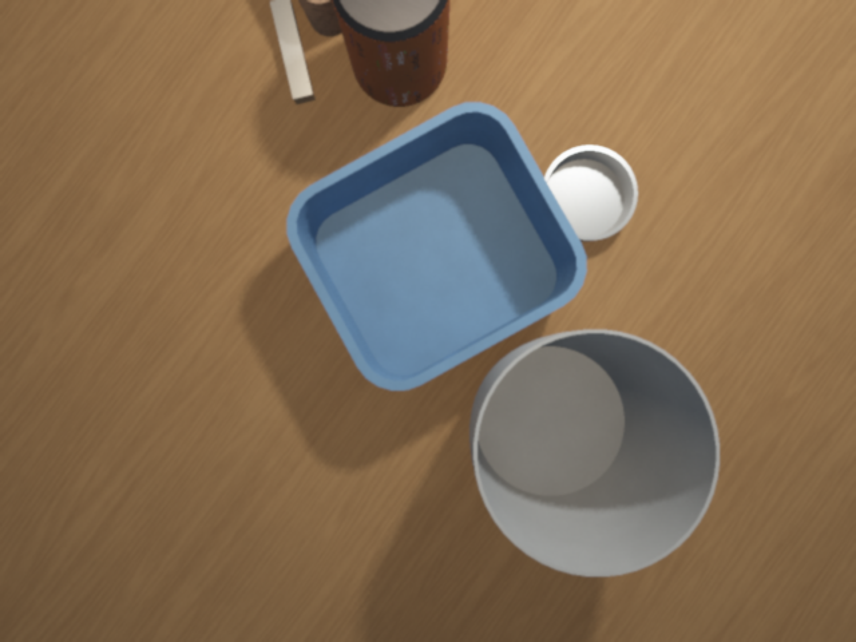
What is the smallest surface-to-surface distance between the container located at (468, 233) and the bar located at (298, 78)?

Approximately 8.1cm.

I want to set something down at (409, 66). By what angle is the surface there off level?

Approximately 90 deg.

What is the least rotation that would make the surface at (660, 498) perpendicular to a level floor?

Approximately 2 deg.

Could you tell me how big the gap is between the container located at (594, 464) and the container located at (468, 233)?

Approximately 1.0cm.

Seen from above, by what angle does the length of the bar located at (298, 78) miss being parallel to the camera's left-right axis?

Approximately 76 deg.

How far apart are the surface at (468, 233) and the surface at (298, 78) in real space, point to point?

Approximately 17.6cm.

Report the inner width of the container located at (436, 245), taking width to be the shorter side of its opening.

Approximately 13.7cm.

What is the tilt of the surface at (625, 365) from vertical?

Approximately 5 deg.

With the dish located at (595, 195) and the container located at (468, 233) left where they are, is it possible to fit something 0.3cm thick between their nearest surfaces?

Yep.

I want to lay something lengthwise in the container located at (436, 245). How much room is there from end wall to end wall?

Approximately 15.4cm.

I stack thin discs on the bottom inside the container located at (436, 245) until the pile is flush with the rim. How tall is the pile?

Approximately 6.6cm.

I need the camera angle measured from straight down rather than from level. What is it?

Approximately 2 deg.

